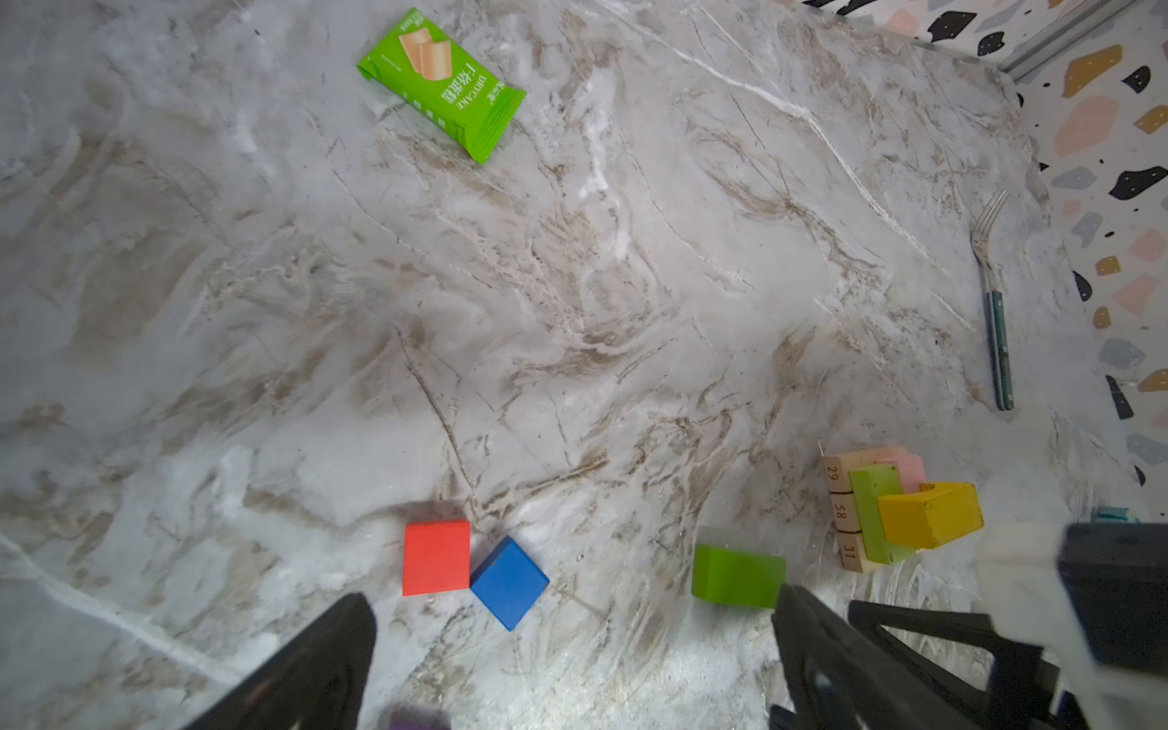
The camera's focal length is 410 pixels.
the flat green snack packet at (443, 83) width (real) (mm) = 46
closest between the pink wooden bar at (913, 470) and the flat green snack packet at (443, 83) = flat green snack packet
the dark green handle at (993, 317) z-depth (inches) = 16.4
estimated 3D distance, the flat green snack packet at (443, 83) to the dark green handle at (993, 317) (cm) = 54.3
